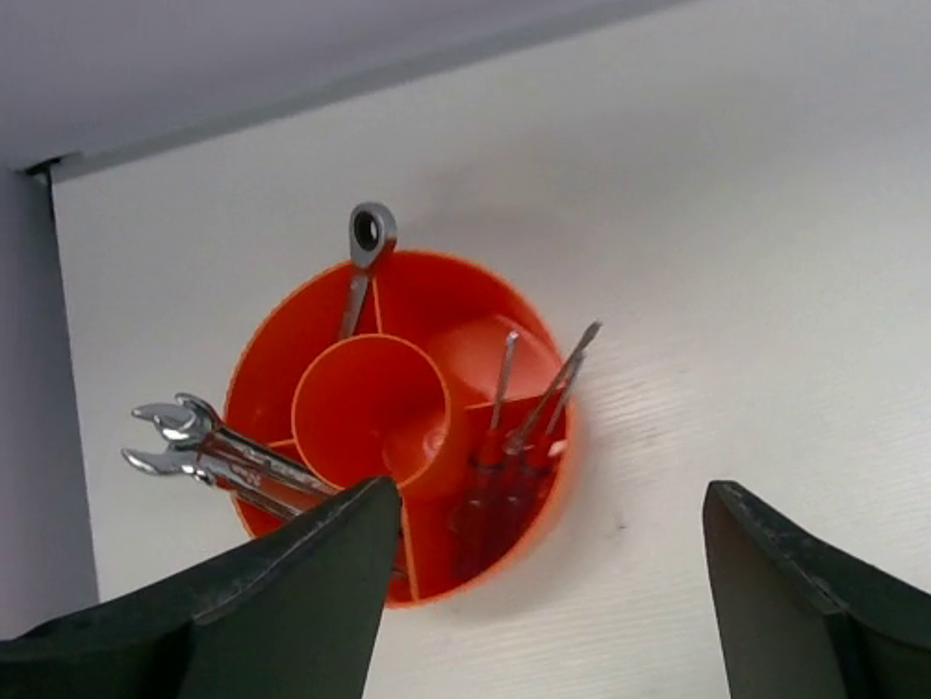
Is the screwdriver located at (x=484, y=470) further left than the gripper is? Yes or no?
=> Yes
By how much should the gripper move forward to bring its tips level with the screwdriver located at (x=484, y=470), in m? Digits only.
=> 0.122
